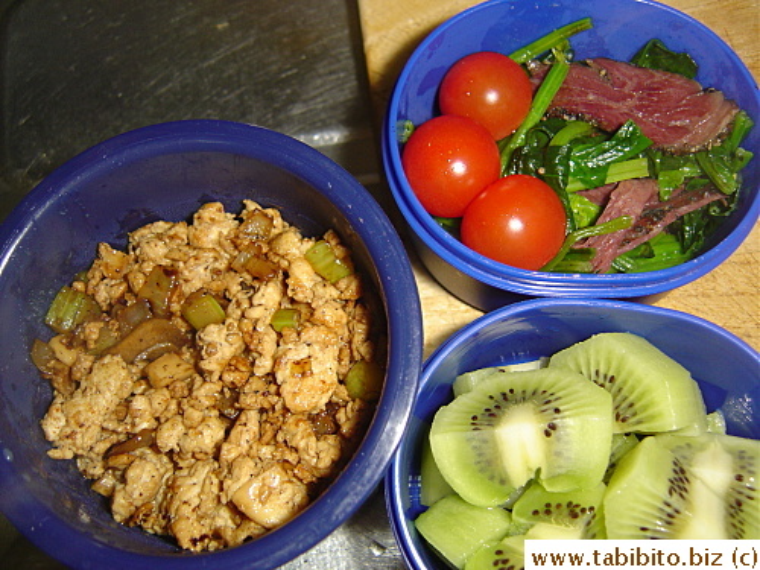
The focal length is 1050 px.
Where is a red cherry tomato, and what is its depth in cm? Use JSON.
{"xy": [516, 222], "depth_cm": 28.3}
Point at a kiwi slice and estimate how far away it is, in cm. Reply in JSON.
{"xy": [523, 435], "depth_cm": 25.5}
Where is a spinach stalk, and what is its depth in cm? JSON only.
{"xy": [537, 107], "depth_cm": 31.3}
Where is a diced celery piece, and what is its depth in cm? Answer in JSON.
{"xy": [70, 310], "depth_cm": 26.5}
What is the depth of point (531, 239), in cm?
28.5
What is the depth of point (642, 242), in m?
0.305
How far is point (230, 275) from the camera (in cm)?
26.8
